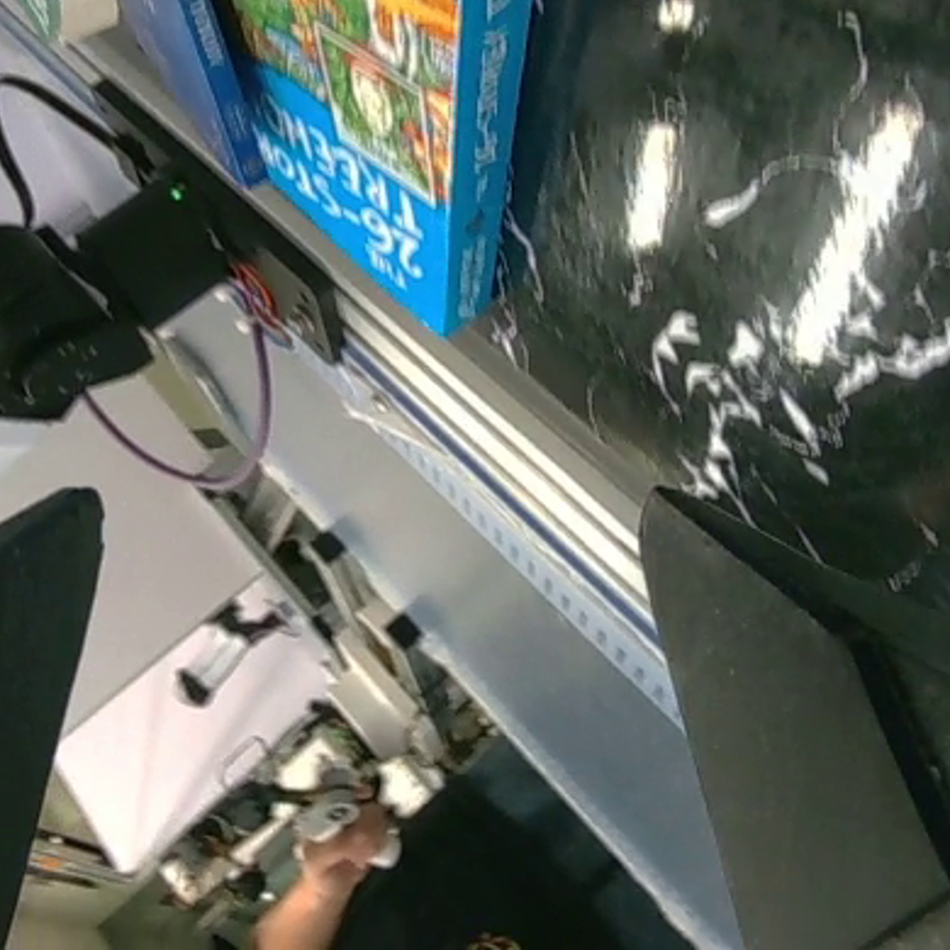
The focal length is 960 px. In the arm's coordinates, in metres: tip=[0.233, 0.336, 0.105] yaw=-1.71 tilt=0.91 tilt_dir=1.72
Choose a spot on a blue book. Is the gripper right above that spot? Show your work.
Blue book: pixel (166, 10)
Where the gripper would land: (769, 189)
Error right in the picture ≈ -0.164 m
Error up in the picture ≈ -0.051 m, after correcting for the viewing angle (in raw pixels, the point is above the landing spot)
Picture right, in the arm's axes = (cos(yaw), sin(yaw)) = (cos(-1.71), sin(-1.71)) = (-0.139, -0.990)
Picture up, in the arm's axes = (-sin(yaw), cos(yaw)) = (0.990, -0.139)
Move = error right × picture right + error up × picture up = -0.164 × (-0.139, -0.990) + (-0.051) × (0.990, -0.139) = (-0.028, 0.169) m
New position = tip + move = (0.233, 0.336) + (-0.028, 0.169) = (0.205, 0.505) m
Length of the move = √((-0.028)² + 0.169²) = 0.171 m
Lined up (within 0.02 m)? 0.171 ≥ 0.02, so no
